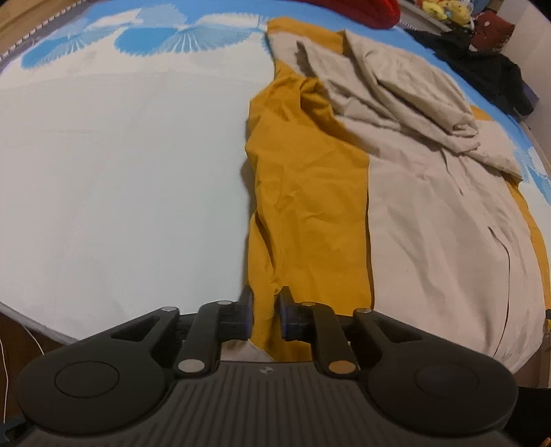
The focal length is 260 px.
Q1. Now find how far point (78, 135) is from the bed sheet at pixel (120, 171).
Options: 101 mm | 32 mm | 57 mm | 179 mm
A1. 101 mm

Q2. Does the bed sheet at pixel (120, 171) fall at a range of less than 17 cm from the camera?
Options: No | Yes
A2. No

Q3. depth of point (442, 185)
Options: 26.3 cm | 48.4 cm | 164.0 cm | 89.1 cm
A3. 26.3 cm

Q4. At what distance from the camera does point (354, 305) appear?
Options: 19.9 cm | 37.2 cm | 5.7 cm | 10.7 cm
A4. 19.9 cm

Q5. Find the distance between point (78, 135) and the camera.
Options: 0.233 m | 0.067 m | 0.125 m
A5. 0.233 m

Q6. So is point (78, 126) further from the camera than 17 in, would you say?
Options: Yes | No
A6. No

